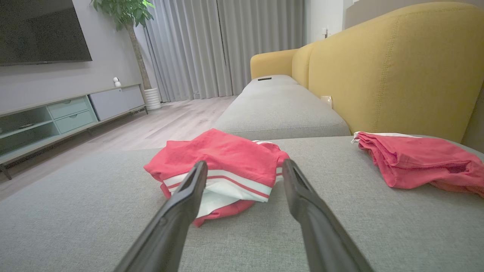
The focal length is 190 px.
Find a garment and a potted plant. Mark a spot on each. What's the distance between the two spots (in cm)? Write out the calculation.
Garment: pixel (244, 161), depth: about 22.4 cm
Potted plant: pixel (128, 11), depth: about 276.6 cm
Difference across the image: about 277.6 cm
Depth difference = 276.6 - 22.4 = 254.2 cm
Straight-line distance = sqrt(difference across the image^2 + depth difference^2) = sqrt(277.6^2 + 254.2^2) = 376.4 cm
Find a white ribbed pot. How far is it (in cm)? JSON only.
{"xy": [152, 93], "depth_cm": 330.4}
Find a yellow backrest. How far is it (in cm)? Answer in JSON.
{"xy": [397, 68], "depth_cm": 49.7}
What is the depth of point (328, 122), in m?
0.677
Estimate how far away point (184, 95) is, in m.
4.061
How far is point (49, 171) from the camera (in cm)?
143.4
